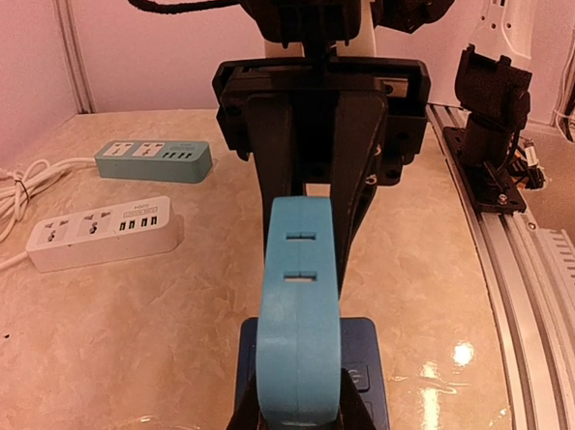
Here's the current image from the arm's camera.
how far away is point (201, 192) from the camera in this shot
37.8cm.
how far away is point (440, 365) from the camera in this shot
20.9cm.
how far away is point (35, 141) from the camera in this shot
54.4cm.
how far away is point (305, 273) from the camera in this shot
7.4cm.
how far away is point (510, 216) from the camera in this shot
32.6cm.
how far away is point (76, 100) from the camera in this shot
65.7cm.
